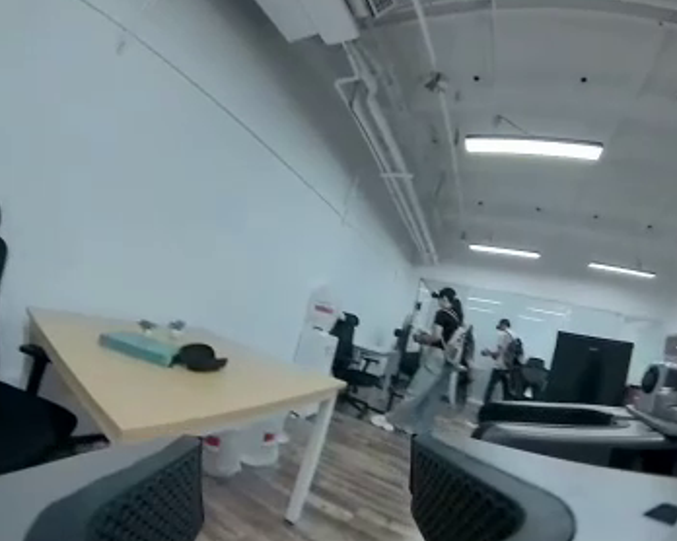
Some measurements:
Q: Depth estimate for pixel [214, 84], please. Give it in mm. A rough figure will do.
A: Pixel [214, 84] lies at roughly 1594 millimetres from the camera.
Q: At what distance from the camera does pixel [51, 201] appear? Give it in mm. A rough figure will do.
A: The camera sees pixel [51, 201] at a depth of 915 millimetres.
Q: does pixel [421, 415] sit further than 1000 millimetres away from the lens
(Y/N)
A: Y
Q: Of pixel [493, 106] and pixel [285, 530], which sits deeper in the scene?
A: For pixel [493, 106] versus pixel [285, 530], the deeper object is pixel [493, 106].
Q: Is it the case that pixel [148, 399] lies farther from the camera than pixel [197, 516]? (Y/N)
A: Y
